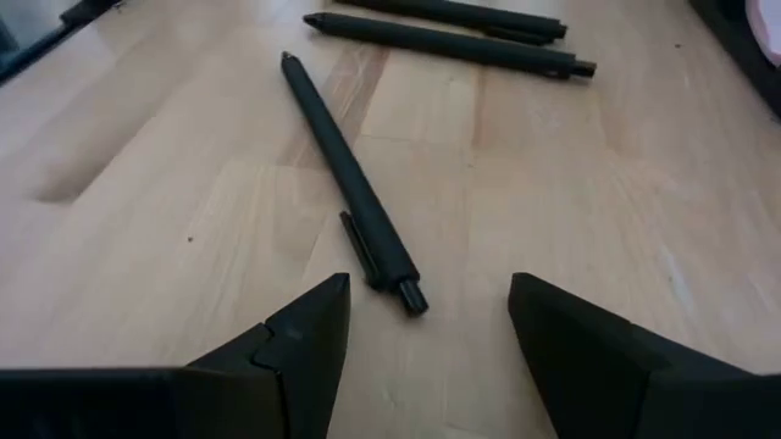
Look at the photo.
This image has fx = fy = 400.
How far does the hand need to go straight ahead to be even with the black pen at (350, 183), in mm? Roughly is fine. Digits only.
27
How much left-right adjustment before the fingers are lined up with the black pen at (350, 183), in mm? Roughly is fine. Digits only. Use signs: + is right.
-24
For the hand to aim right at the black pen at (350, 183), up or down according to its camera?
up
